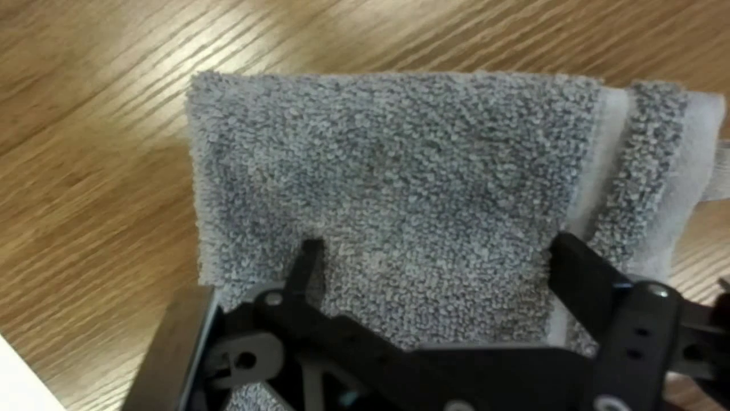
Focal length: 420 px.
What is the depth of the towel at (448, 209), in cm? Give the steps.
Real span ~ 18.5 cm
Edge pixels: (194, 200), (688, 218)
Span in the image = sqrt((688 - 194)**2 + (218 - 200)**2) = 494 px
Distance = focal length * real span / span in the image = 420 * 18.5 / 494 = 15.7 cm
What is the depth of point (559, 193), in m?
0.156
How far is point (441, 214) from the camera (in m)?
0.160
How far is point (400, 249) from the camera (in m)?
0.164
